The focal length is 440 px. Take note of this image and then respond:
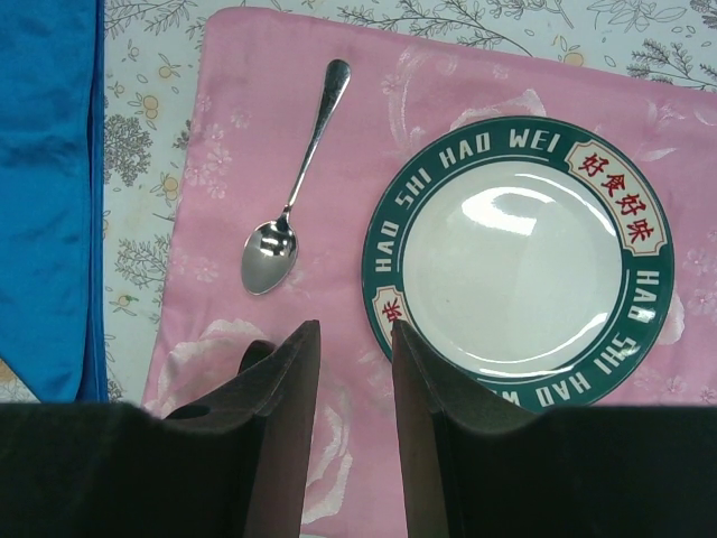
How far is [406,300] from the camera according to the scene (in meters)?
0.30

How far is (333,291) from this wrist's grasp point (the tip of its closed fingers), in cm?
16.3

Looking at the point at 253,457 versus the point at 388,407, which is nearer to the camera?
the point at 253,457

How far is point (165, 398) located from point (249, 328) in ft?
0.25

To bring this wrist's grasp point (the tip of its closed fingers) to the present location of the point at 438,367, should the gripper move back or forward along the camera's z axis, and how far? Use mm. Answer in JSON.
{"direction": "back", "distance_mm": 48}

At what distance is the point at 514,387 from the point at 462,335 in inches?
1.97

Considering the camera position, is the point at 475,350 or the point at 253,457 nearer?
the point at 253,457

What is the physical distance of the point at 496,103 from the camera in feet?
0.96

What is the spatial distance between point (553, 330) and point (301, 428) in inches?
9.69

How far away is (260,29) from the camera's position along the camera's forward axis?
0.30 m

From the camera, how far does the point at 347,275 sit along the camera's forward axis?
0.31 m

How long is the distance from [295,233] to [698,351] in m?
0.29

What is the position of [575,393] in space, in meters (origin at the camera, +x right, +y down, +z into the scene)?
(0.145, 0.080, 0.292)

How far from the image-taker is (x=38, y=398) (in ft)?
1.07

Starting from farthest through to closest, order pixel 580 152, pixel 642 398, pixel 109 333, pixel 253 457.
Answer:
1. pixel 109 333
2. pixel 642 398
3. pixel 580 152
4. pixel 253 457

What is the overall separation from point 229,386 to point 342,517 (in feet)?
0.90

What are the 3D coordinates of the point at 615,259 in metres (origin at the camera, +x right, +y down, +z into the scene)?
(0.173, -0.010, 0.293)

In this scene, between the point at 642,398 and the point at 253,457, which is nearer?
the point at 253,457

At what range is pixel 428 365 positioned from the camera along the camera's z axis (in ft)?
0.33

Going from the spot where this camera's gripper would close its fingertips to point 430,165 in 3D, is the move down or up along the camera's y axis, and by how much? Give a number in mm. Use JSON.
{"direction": "up", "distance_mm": 90}

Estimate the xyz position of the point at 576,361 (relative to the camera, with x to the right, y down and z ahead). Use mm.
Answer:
(148, 60, 298)

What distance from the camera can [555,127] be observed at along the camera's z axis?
27.7 cm

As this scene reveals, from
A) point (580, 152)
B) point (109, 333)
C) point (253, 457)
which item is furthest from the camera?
point (109, 333)

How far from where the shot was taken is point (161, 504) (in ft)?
0.13

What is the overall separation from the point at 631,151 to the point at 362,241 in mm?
189

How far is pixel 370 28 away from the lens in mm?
298

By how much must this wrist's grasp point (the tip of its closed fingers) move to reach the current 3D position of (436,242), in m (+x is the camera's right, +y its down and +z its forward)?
(0.054, -0.041, 0.153)
